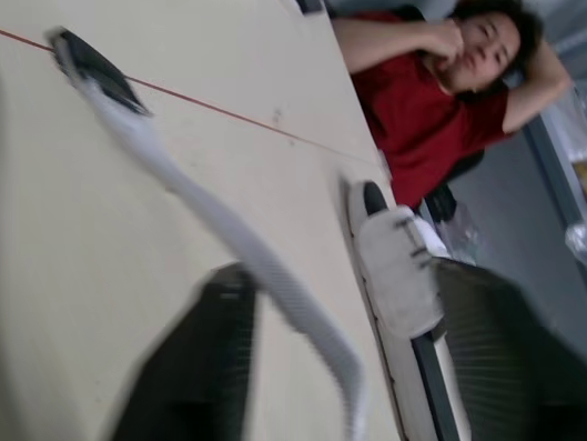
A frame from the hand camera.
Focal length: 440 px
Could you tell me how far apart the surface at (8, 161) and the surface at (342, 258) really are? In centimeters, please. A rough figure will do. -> 25 centimeters
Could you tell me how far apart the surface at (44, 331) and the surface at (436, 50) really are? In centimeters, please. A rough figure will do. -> 97 centimeters
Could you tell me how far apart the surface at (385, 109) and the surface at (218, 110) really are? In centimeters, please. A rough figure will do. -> 76 centimeters
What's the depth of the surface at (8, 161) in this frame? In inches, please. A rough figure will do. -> 5 inches
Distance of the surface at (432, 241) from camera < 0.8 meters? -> Yes
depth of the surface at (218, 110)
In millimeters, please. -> 238 millimeters
